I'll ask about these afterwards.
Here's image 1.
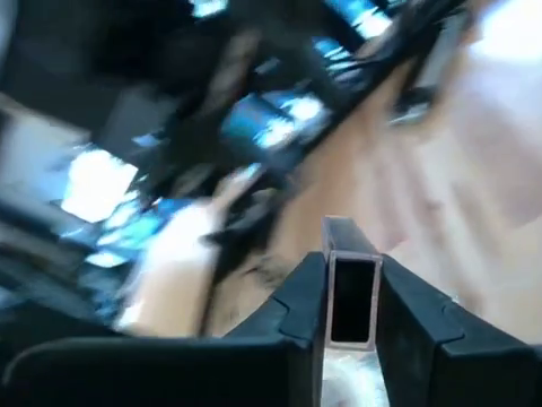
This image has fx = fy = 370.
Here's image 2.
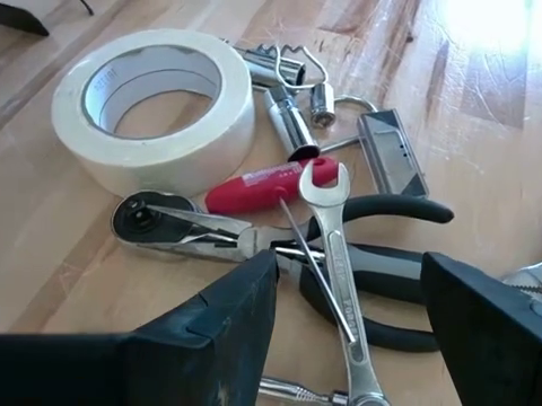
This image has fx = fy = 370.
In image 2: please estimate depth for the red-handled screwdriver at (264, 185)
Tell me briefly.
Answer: About 0.215 m.
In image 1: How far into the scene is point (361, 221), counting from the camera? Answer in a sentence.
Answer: I'd estimate 0.420 m.
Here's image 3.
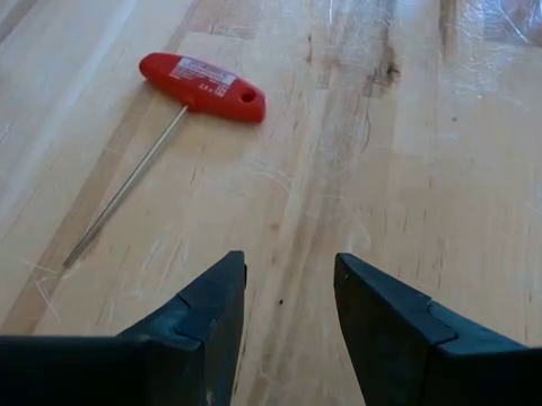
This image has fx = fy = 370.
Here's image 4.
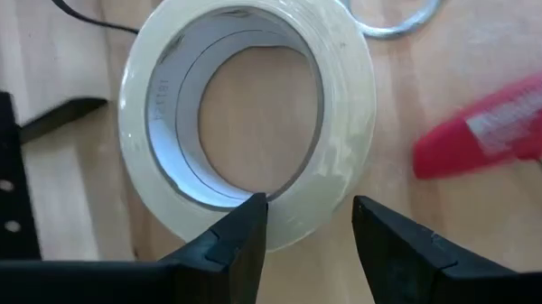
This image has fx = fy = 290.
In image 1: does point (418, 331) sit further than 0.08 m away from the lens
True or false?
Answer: False.
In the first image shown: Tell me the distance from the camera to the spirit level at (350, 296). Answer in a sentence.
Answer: It's about 0.087 m away.
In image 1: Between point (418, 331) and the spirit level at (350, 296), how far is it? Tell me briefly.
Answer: Just about 0.027 m.
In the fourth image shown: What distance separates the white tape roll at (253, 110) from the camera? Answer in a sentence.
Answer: It's 0.147 m away.
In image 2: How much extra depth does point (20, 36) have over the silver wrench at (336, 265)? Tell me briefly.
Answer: Just about 0.159 m.
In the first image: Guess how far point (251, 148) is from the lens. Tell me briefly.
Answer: About 0.206 m.
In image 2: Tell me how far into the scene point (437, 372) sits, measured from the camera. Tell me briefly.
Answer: Close to 0.174 m.
